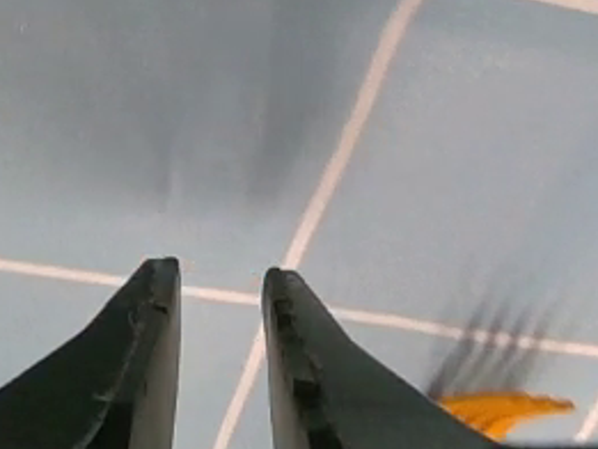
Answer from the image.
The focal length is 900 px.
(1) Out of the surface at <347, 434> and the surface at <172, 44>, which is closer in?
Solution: The surface at <347, 434>.
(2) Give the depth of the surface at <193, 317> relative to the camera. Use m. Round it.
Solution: 0.18 m.
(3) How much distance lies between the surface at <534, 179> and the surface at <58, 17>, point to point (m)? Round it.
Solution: 0.09 m.
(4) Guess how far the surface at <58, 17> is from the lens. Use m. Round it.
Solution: 0.14 m.
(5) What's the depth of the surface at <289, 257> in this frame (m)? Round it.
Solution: 0.18 m.
